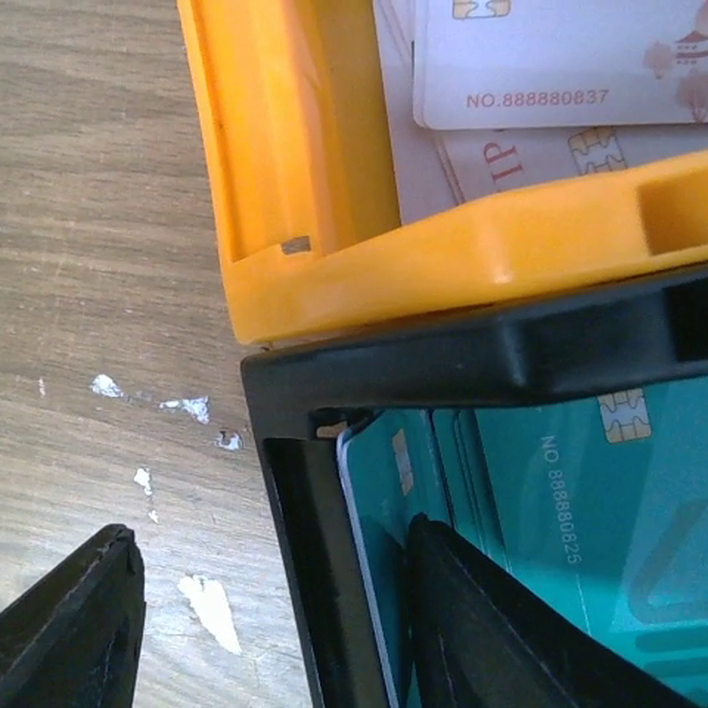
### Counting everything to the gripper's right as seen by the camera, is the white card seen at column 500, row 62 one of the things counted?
Yes.

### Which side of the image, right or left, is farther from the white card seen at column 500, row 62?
Left.

